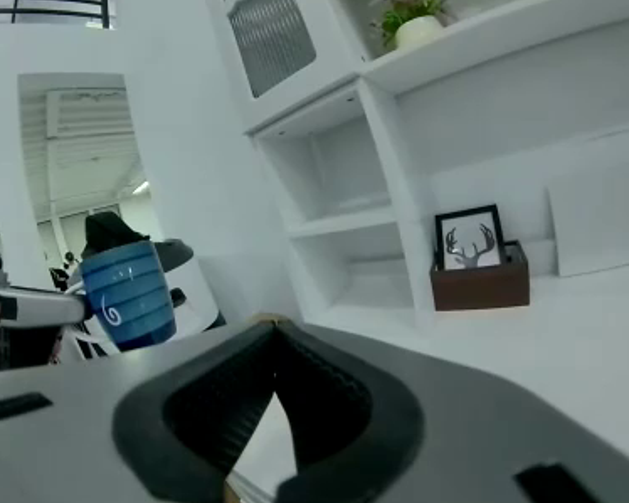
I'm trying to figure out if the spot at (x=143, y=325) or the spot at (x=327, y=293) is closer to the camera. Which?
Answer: the spot at (x=143, y=325)
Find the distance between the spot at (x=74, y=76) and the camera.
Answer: 40.5in
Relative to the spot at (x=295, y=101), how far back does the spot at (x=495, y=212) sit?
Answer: 4.3in
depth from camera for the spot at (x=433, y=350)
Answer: 18.2in
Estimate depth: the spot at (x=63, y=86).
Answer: 41.3in
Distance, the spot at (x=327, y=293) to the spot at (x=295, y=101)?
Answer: 19.2in
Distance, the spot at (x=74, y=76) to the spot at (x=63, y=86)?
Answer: 6.0in
